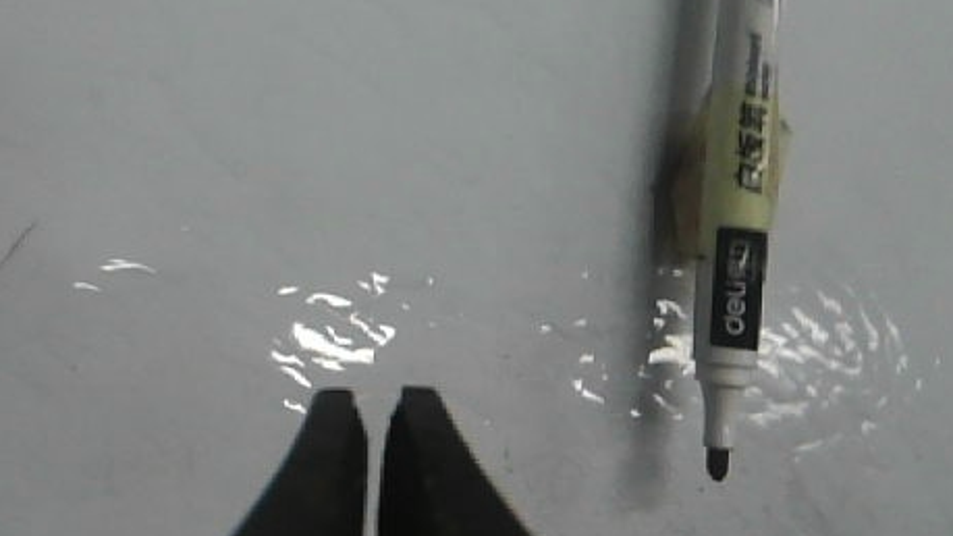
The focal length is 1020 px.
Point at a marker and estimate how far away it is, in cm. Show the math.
Location: (742, 163)
Edges: (703, 192), (776, 197)
Span in pixels = sqrt((776 - 703)^2 + (197 - 192)^2) = 73 px
Actual span ≈ 1.6 cm
Distance from the camera = focal length * actual span / span in pixels = 1020 * 1.6 / 73 = 22.4 cm
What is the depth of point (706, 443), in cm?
23.4
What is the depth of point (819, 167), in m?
0.28
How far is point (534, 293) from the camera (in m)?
0.25
